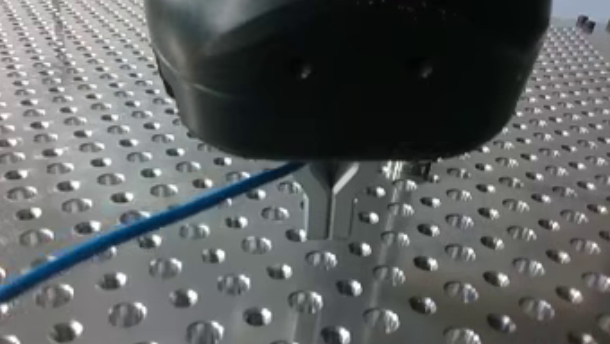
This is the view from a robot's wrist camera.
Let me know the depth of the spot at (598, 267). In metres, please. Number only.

0.170

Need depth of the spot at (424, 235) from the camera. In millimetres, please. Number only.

178

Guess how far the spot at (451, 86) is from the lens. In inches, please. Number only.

3.5

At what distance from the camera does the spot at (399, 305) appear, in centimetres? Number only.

14.4

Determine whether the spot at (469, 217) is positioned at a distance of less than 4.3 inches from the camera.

no

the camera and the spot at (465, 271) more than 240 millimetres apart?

no

